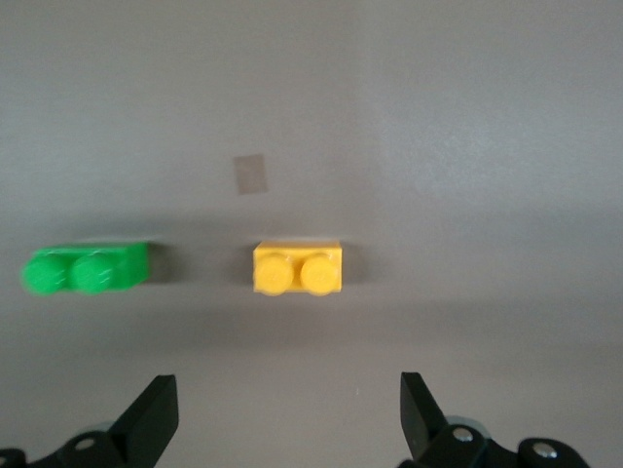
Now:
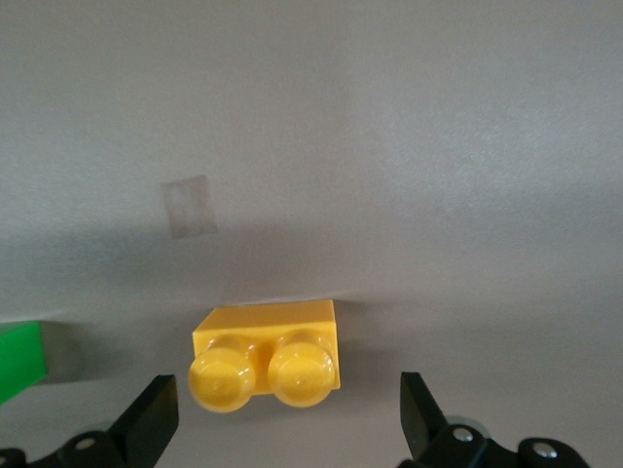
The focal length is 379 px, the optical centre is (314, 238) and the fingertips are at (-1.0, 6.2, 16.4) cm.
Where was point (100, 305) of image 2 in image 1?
[187, 234]
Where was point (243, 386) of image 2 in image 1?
[285, 279]
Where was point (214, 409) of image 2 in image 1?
[266, 293]
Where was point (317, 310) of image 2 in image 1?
[329, 245]
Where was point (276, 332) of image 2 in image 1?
[305, 253]
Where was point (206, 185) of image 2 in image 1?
[263, 161]
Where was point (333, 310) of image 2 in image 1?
[339, 245]
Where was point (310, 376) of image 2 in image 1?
[324, 275]
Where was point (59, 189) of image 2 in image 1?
[164, 156]
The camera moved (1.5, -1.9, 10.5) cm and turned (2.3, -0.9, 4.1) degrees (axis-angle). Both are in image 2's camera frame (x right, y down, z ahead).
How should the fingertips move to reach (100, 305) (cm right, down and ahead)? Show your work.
In image 1: (187, 234)
Lens distortion: small
Corrected for the turn = (187, 234) rotated by (-2.3, 0.9, -4.1) degrees = (194, 258)
Disparity in x = 194 - 100 = 94 px
Pixels from centre = 194 - 314 = -120 px
Depth = (focal length * move right - pixels from centre * move ahead) / disparity = (379 * 1.5 - (-120) * 10.5) / 94 = (568.5 - (-1260)) / 94 = 1828.5 / 94 = 19.5 cm
Right of the camera = (x - centre x) * depth / focal length = (100 - 314) * 19.5 / 379 = -11.0 cm
Down from the camera = (y - centre y) * depth / focal length = (305 - 238) * 19.5 / 379 = 3.4 cm
From the fingertips = (right, down, depth) - fingertips = (-11.0, 3.4, 19.5) - (-1.0, 6.2, 16.4) = (-10.0, -2.8, 3.1) cm
Between the fingers? no
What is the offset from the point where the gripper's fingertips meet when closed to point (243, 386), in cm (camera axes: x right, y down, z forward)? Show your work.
In image 1: (285, 279)
Lens distortion: small
Corrected for the turn = (285, 279) rotated by (-2.3, 0.9, -4.1) degrees = (294, 296)
Disparity in y = 296 - 386 = -90 px
Pixels from centre = 296 - 238 = 58 px
Depth = (focal length * move down - pixels from centre * move ahead) / disparity = (379 * (-1.9) - 58 * 10.5) / (-90) = (-720.1 - 609) / (-90) = -1329.1 / (-90) = 14.8 cm
Right of the camera = (x - centre x) * depth / focal length = (243 - 314) * 14.8 / 379 = -2.8 cm
Down from the camera = (y - centre y) * depth / focal length = (386 - 238) * 14.8 / 379 = 5.8 cm
From the fingertips = (right, down, depth) - fingertips = (-2.8, 5.8, 14.8) - (-1.0, 6.2, 16.4) = (-1.8, -0.4, -1.6) cm
Between the fingers? yes
